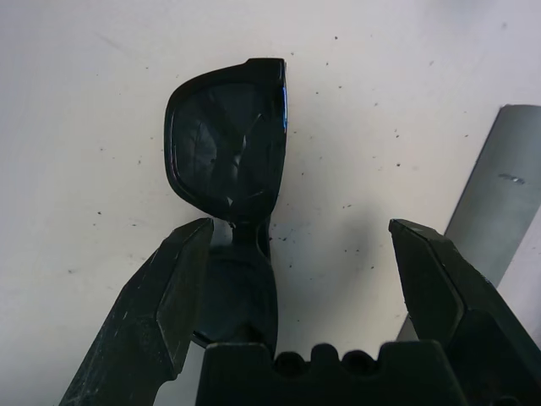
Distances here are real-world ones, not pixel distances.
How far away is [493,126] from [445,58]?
0.149 ft

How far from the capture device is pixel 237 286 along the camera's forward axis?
15.4cm

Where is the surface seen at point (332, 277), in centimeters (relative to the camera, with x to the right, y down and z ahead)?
(3.4, 4.0, 18.0)

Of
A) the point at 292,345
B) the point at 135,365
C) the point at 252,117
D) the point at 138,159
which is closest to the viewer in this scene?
the point at 135,365

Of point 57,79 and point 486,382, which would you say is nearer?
point 486,382

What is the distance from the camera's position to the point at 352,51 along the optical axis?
0.145m

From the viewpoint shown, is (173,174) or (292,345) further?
(292,345)

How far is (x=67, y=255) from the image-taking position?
0.499ft

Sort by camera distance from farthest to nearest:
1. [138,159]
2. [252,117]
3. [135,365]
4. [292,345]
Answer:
[292,345] > [138,159] > [252,117] > [135,365]

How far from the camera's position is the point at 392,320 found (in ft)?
0.643

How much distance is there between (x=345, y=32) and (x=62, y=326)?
192 mm

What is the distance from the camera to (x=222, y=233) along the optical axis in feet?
0.519

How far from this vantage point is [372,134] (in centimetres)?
15.9

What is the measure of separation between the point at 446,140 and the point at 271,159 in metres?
0.098

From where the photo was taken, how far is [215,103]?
120mm

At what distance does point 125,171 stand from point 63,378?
0.118 meters

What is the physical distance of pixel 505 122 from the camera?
16.3cm

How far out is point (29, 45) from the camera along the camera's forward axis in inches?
4.92

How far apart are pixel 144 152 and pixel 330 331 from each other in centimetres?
13.9

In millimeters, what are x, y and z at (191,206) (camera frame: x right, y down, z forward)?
(-36, 2, 154)

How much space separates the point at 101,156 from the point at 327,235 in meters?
0.112

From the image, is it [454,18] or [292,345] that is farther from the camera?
[292,345]

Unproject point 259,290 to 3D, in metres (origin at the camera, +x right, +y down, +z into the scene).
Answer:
(-0.004, 0.041, 0.157)
